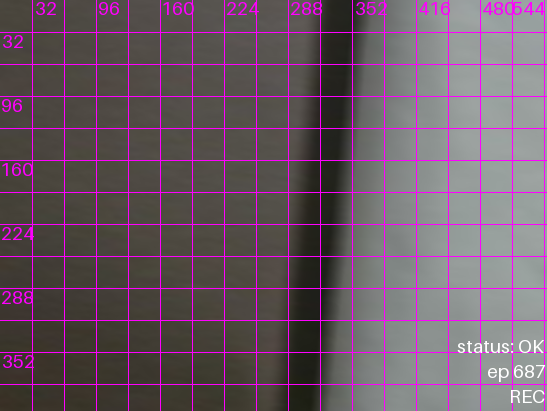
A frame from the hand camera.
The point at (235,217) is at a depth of 0.163 metres.
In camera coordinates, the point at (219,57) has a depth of 0.164 metres.
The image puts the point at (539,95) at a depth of 0.189 metres.
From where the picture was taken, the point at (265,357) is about 0.163 metres away.
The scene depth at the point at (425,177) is 0.178 metres.
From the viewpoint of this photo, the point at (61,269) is 0.149 metres away.
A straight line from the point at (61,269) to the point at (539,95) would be 0.102 metres long.
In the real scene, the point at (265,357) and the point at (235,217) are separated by 0.025 metres, point to point.
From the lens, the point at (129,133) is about 0.156 metres away.
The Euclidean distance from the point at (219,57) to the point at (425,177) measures 0.046 metres.
